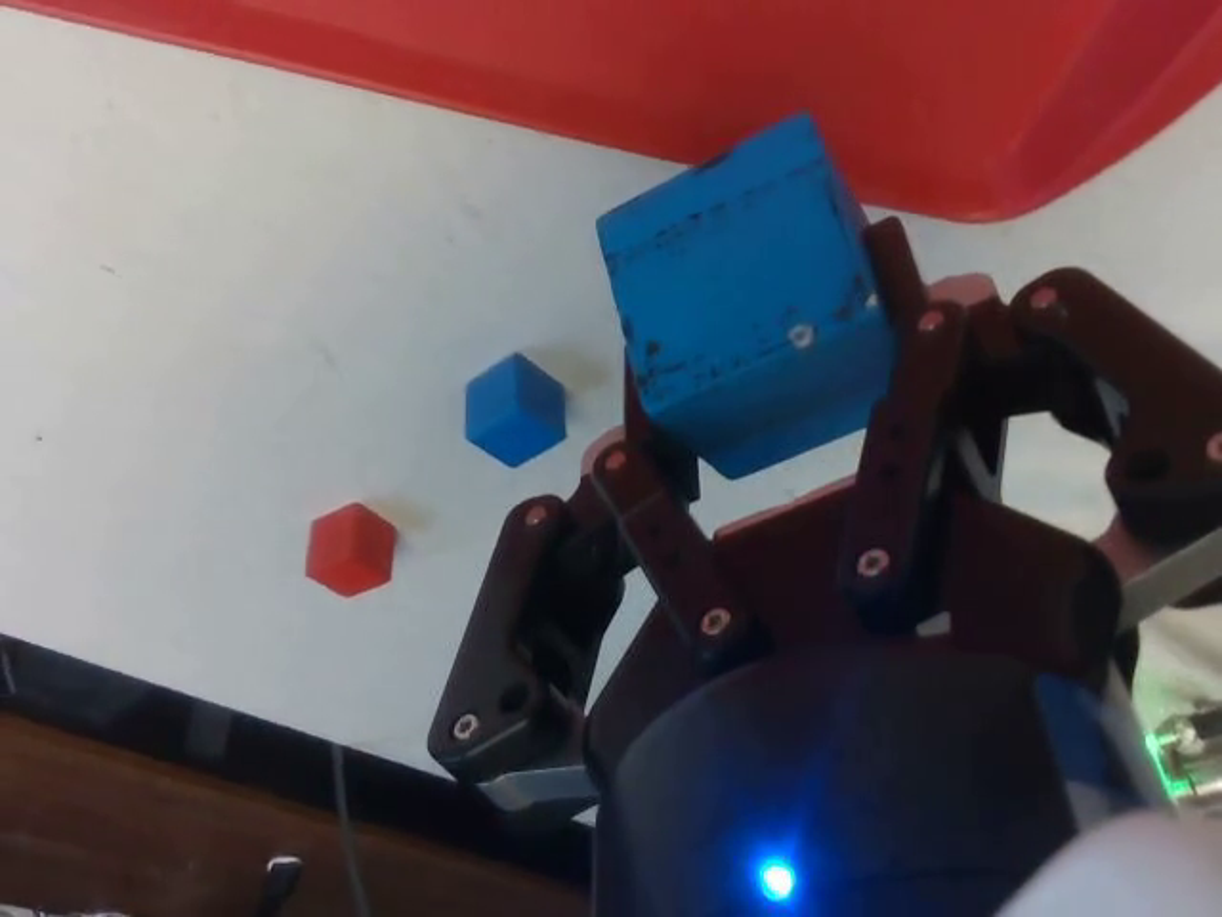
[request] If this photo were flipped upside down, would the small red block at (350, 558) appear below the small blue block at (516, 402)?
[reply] No
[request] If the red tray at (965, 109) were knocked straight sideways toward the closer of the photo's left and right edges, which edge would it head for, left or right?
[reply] Right
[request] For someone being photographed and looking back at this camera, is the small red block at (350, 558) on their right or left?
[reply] Right
